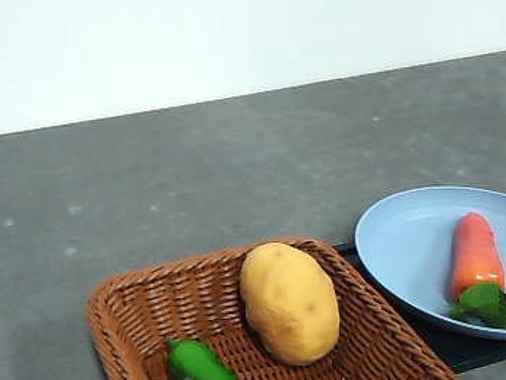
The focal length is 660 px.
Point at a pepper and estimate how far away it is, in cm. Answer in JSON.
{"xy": [192, 361], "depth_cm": 44.1}
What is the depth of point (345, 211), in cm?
65.6
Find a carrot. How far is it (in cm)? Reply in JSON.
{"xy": [478, 263], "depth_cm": 53.2}
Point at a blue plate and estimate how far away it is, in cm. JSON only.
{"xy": [407, 230], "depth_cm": 62.5}
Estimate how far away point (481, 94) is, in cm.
85.9
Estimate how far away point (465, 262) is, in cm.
54.1
